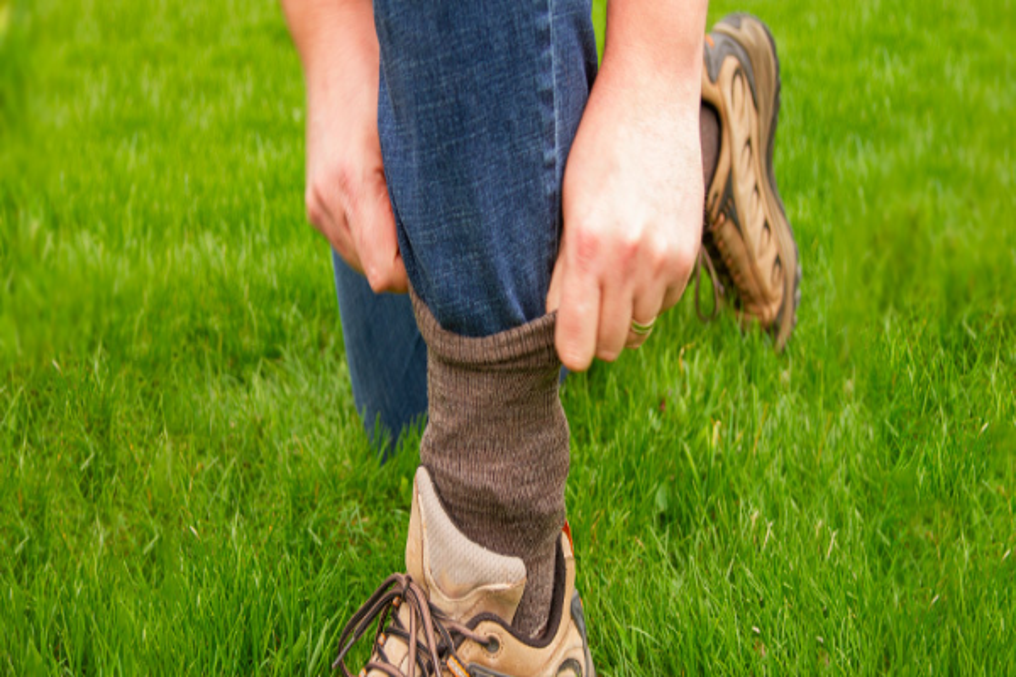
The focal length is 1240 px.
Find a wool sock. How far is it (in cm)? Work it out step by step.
Position in the image: (498, 447)
Edge pixels: (414, 295), (539, 633)
Size in pixels = sqrt((539 - 414)**2 + (633 - 295)**2) = 360 px
True size ~ 22.4 cm
Distance = focal length * true size / size in pixels = 1240 * 22.4 / 360 = 77.2 cm
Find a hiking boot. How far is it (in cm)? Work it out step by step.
Position in the image: (747, 180)
Edge pixels: (734, 14), (778, 349)
Size in pixels = sqrt((778 - 734)**2 + (349 - 14)**2) = 338 px
True size ~ 31.5 cm
Distance = focal length * true size / size in pixels = 1240 * 31.5 / 338 = 115.6 cm
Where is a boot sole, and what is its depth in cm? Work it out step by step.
Position in the image: (767, 153)
Edge pixels: (747, 14), (784, 346)
Size in pixels = sqrt((784 - 747)**2 + (346 - 14)**2) = 334 px
True size ~ 32.2 cm
Distance = focal length * true size / size in pixels = 1240 * 32.2 / 334 = 119.5 cm
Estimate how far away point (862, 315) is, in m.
1.19
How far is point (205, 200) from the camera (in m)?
1.46
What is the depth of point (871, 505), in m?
0.96
